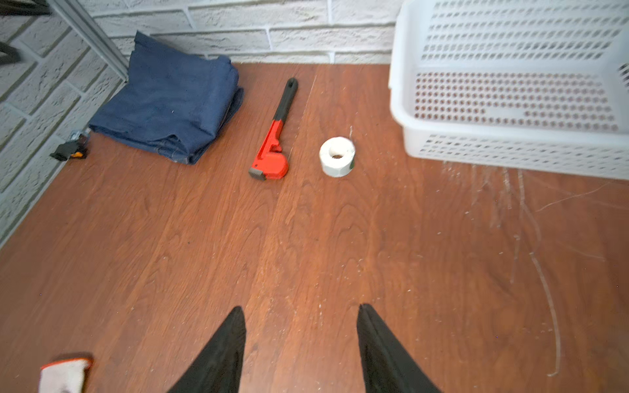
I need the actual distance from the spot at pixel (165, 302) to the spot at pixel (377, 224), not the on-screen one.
about 32.2 cm
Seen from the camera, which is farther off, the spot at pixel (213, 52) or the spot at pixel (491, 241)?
the spot at pixel (213, 52)
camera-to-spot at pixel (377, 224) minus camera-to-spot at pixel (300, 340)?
about 4.3 cm
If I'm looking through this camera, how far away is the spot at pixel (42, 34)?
about 51.2 cm
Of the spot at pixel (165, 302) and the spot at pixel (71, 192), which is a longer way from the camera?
the spot at pixel (71, 192)
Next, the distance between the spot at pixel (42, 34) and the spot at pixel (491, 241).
about 96.2 cm
